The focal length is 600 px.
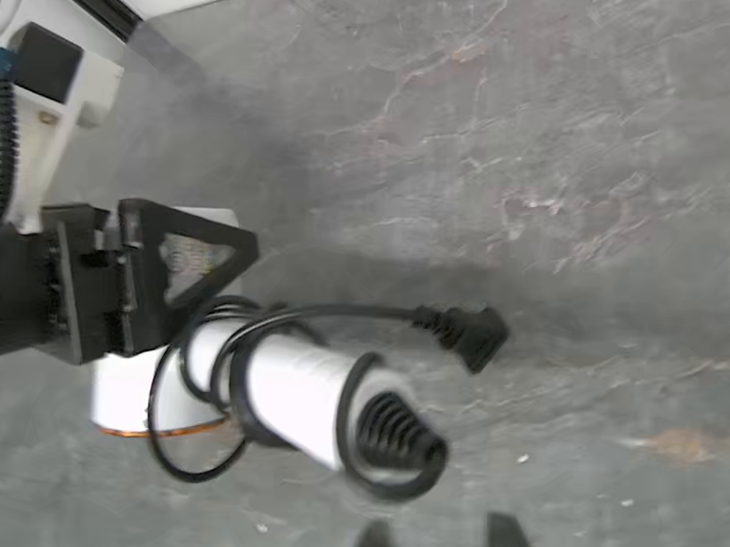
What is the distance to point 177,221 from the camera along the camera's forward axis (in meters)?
0.309

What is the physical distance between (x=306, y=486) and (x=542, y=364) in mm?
141

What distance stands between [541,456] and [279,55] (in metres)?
0.405

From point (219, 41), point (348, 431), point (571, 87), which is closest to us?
point (348, 431)

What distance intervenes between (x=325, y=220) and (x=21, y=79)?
184 mm

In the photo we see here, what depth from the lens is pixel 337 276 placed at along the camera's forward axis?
0.382 m

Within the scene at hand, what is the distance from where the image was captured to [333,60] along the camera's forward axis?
48.4 centimetres

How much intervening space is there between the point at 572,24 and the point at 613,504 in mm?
257

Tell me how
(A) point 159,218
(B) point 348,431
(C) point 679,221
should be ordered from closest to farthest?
(B) point 348,431 → (C) point 679,221 → (A) point 159,218

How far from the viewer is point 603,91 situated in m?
0.314

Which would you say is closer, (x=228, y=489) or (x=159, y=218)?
(x=159, y=218)

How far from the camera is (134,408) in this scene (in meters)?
0.321

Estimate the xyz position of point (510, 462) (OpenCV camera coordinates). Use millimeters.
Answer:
(67, 78, 271)

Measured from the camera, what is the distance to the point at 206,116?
567mm

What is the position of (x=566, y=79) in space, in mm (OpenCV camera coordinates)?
(120, -108, 332)

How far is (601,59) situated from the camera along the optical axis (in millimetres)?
323

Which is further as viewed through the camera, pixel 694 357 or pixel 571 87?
pixel 571 87

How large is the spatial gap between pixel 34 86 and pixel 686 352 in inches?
12.51

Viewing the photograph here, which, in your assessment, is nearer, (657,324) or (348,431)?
(348,431)

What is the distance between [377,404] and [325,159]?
0.263 meters

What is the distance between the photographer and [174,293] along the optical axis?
0.321 meters

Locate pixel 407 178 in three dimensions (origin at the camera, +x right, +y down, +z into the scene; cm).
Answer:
(2.9, -5.8, 38.0)

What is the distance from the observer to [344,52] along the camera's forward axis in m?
0.479
